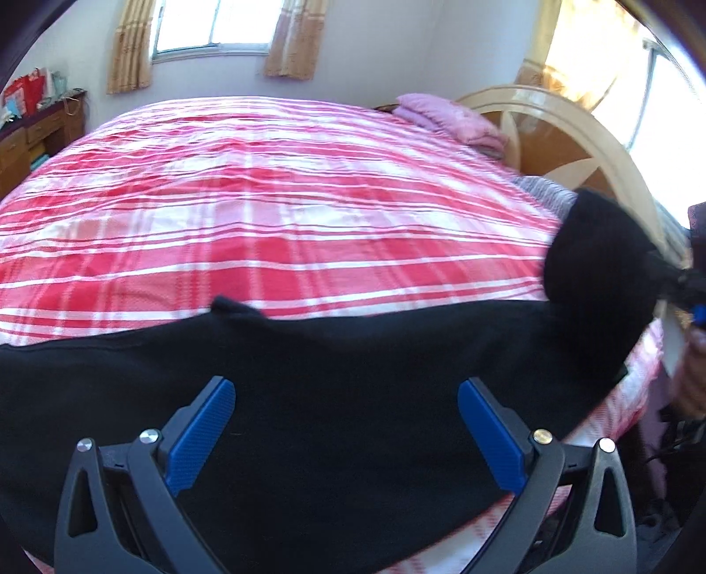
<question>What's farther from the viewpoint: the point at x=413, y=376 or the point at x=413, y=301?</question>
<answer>point at x=413, y=301</answer>
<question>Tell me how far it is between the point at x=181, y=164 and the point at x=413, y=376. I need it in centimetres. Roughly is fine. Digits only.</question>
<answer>41</answer>
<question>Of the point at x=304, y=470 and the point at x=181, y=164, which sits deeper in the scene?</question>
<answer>point at x=181, y=164</answer>
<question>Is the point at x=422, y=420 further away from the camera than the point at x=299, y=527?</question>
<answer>Yes.</answer>
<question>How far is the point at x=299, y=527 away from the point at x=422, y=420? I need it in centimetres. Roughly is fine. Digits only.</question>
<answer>10</answer>
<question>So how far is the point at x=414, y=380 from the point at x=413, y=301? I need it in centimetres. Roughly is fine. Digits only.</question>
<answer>8</answer>
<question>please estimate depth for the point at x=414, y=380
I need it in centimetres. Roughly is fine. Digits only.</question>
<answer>16</answer>
